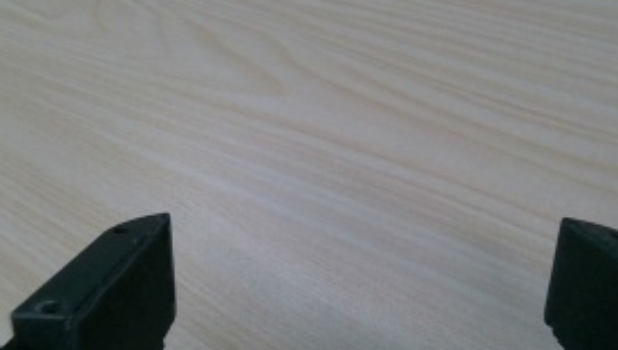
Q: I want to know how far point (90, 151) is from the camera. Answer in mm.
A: around 180mm
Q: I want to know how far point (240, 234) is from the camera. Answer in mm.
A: around 151mm
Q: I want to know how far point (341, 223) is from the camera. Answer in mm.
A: around 151mm
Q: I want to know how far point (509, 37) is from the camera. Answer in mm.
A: around 199mm
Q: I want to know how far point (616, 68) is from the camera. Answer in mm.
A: around 182mm
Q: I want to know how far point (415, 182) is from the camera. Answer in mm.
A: around 158mm
